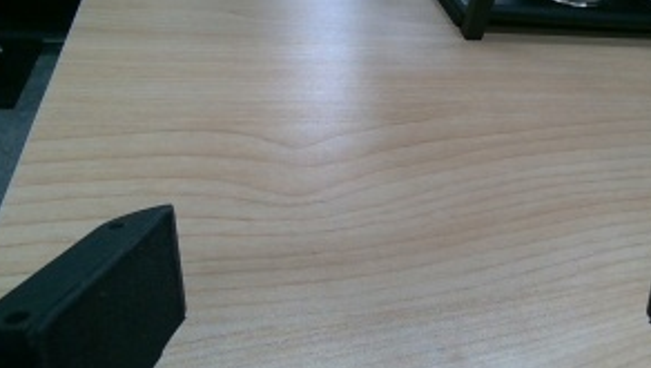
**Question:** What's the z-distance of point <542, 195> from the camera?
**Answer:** The depth is 177 mm.

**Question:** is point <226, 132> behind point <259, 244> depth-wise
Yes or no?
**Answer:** yes

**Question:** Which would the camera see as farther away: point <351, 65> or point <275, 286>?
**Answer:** Point <351, 65> is the more distant one.

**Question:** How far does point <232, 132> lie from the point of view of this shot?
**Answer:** 189 mm or so.

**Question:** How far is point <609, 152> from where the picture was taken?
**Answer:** Somewhere near 198 mm.

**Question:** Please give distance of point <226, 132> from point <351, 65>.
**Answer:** About 74 mm.

